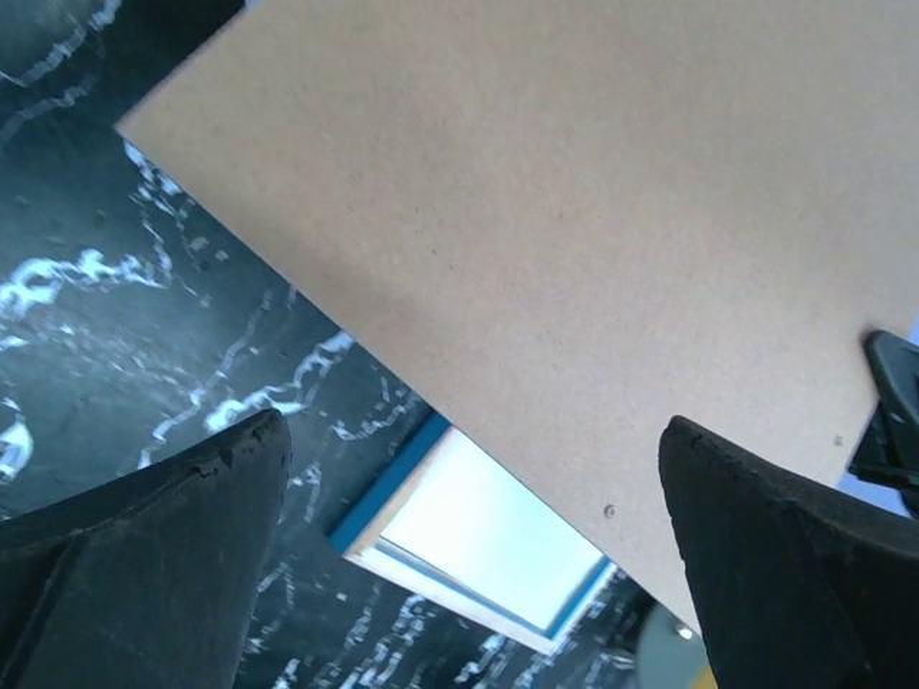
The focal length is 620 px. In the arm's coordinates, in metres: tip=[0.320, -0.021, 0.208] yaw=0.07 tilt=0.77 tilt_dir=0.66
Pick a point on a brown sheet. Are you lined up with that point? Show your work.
Brown sheet: pixel (606, 200)
Going straight down, the gripper lands at: (384, 360)
Offset right in the image ≈ 0.091 m
Offset up in the image ≈ 0.032 m
Image right, in the arm's axes = (cos(yaw), sin(yaw)) = (cos(0.07), sin(0.07)) = (0.998, 0.070)
Image up, in the arm's axes = (-sin(yaw), cos(yaw)) = (-0.070, 0.998)
Move = offset right · image right + offset up · image up = 0.091 · (0.998, 0.070) + 0.032 · (-0.070, 0.998) = (0.089, 0.038) m
Goal = tip + move = (0.320, -0.021) + (0.089, 0.038) = (0.409, 0.017) m
Length of the move = √(0.089² + 0.038²) = 0.097 m
Lined up (within 0.02 m)? 0.097 ≥ 0.02, so no
